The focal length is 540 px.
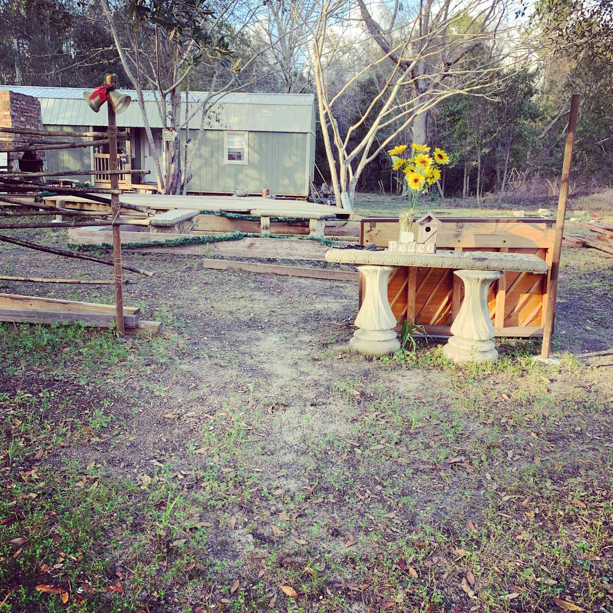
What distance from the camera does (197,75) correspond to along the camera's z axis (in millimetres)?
22281

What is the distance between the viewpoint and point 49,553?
89.3 inches

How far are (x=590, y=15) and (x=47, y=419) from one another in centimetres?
1366

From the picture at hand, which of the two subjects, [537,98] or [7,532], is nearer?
[7,532]

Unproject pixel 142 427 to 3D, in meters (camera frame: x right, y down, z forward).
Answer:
(-1.02, 0.76, 3.39)

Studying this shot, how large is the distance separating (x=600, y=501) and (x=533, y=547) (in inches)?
22.8

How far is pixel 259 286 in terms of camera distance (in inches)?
286

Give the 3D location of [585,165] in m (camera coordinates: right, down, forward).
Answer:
(11.99, -6.06, 23.39)

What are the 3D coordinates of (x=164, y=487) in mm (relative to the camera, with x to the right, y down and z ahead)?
(-725, 923, 2779)

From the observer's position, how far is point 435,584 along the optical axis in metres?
2.19

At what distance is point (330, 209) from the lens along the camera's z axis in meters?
11.1

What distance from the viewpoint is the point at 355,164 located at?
29953 millimetres

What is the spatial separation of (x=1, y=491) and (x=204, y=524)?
1035mm

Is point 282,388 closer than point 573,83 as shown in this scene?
Yes

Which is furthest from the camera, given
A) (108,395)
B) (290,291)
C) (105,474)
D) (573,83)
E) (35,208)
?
(573,83)

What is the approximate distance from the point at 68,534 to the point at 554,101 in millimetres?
26898

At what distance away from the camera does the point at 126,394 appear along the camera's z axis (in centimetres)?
382

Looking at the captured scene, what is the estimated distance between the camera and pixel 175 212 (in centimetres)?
993

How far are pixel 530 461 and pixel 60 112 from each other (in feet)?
65.8

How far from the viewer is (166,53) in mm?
15352

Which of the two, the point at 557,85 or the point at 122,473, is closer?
the point at 122,473

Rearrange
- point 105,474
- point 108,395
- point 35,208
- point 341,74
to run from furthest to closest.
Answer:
point 341,74
point 35,208
point 108,395
point 105,474

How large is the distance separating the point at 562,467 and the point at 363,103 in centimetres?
2977
